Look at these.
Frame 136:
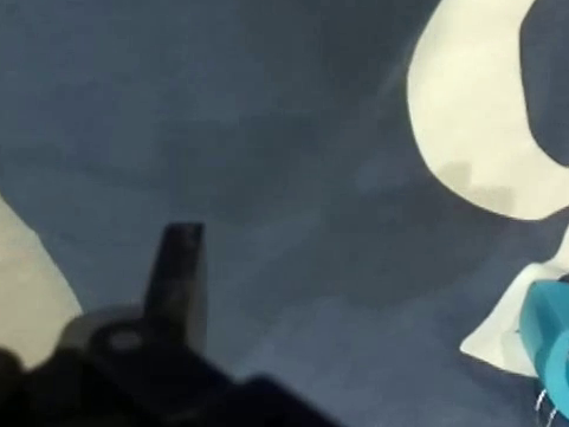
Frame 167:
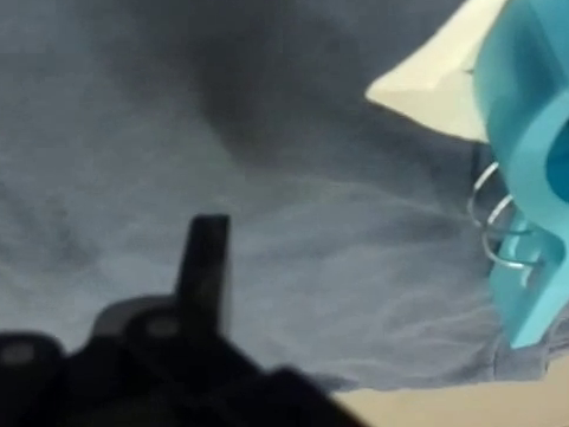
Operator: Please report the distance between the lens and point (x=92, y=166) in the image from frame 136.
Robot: It's roughly 23.7 centimeters from the lens.
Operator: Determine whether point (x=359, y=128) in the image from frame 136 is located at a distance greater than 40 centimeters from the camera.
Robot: no
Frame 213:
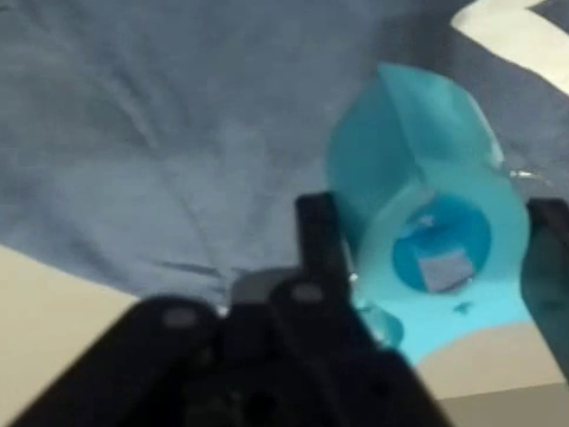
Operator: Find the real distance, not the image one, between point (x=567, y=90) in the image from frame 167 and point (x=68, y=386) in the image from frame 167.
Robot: Looks like 8.9 centimeters.
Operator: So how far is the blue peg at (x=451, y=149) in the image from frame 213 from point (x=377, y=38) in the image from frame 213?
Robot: Close to 9.2 centimeters.
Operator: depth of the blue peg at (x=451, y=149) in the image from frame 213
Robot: I'd say 14.6 centimeters.
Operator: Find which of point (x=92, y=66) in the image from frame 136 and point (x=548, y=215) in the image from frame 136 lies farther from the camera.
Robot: Point (x=548, y=215) in the image from frame 136, I'd say.
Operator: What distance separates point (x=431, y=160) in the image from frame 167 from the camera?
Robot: Around 19.9 centimeters.
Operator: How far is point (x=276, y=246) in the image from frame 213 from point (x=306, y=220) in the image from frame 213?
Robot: roughly 18.0 centimeters
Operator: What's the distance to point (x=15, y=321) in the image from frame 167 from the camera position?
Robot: About 23.6 centimeters.
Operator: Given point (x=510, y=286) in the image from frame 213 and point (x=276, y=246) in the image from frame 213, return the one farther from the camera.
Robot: Point (x=276, y=246) in the image from frame 213.
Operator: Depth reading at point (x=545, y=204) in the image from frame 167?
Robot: It's 16.5 centimeters away.
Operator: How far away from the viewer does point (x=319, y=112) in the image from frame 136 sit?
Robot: It's about 23.5 centimeters away.
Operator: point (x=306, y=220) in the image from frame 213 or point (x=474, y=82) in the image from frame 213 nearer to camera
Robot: The nearer one is point (x=306, y=220) in the image from frame 213.
